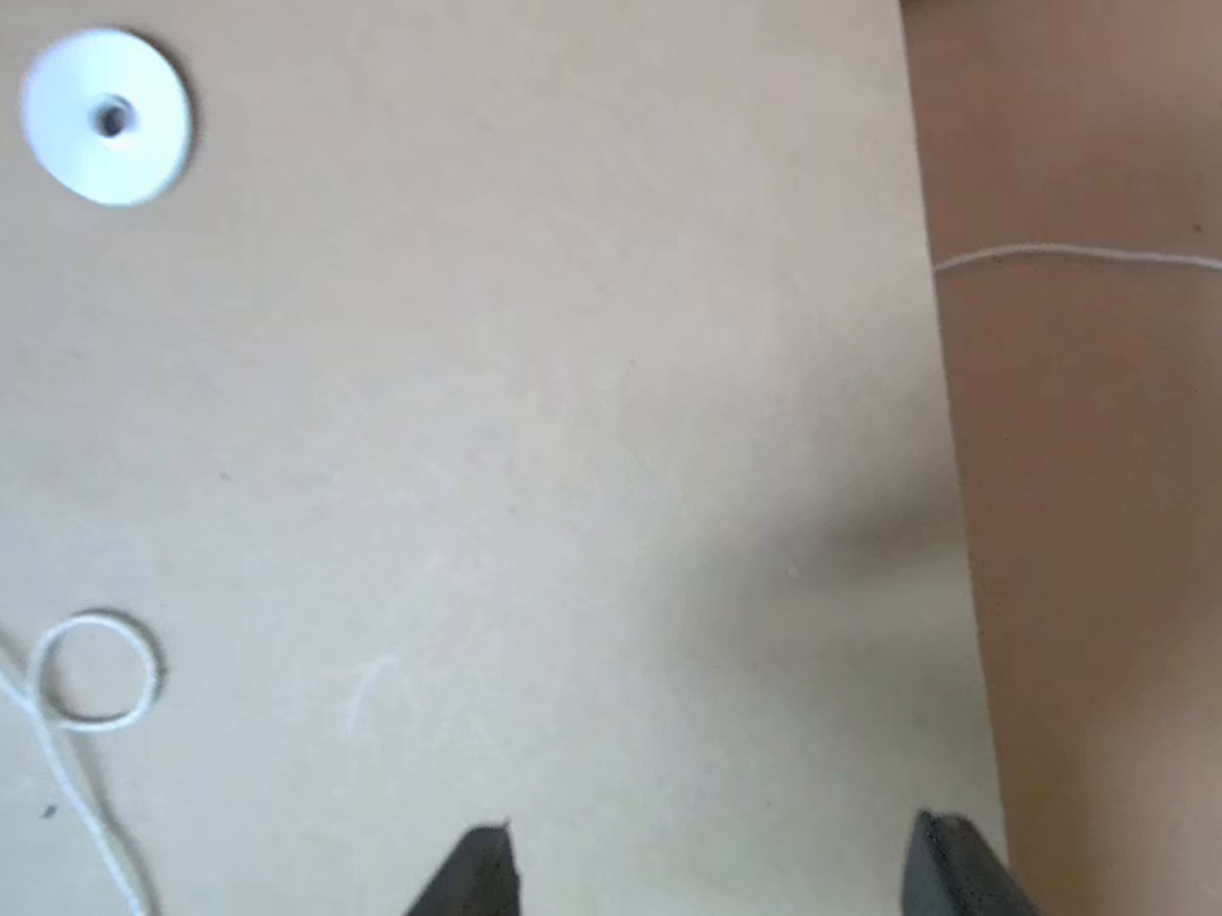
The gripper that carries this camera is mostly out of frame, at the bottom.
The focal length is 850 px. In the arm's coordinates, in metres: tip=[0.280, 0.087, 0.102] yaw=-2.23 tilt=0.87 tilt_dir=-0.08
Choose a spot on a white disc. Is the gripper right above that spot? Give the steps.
White disc: at (104, 90)
Where the gripper would land: (962, 751)
Gap right in the image: about -0.090 m
Gap up in the image: about 0.098 m
Image right, in the arm's axes = (cos(yaw), sin(yaw)) = (cos(-2.23), sin(-2.23)) = (-0.612, -0.790)
Image up, in the arm's axes = (-sin(yaw), cos(yaw)) = (0.790, -0.612)
Move = gap right * image right + gap up * image up = -0.090 * (-0.612, -0.790) + 0.098 * (0.790, -0.612) = (0.133, 0.011) m
Goal = tip + move = (0.280, 0.087) + (0.133, 0.011) = (0.413, 0.098) m
Distance to move = sqrt(0.133^2 + 0.011^2) = 0.133 m
Lined up (within 0.02 m)? 0.133 >= 0.02, so no
